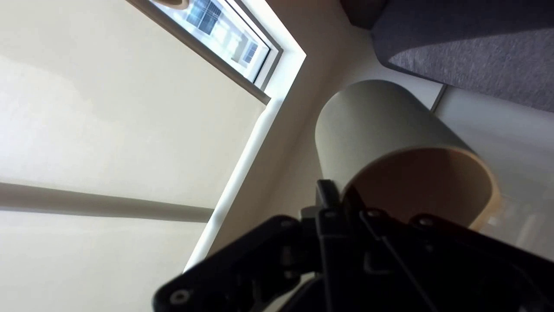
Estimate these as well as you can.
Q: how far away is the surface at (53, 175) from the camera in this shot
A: Looking through the camera, the surface at (53, 175) is about 905 mm away.
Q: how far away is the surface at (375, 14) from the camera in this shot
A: Looking through the camera, the surface at (375, 14) is about 1338 mm away.
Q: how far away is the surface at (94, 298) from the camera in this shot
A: Looking through the camera, the surface at (94, 298) is about 1107 mm away.
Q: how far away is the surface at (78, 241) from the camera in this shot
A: Looking through the camera, the surface at (78, 241) is about 1000 mm away.
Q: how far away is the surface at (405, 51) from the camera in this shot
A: Looking through the camera, the surface at (405, 51) is about 1172 mm away.
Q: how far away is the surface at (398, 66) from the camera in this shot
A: Looking through the camera, the surface at (398, 66) is about 1268 mm away.
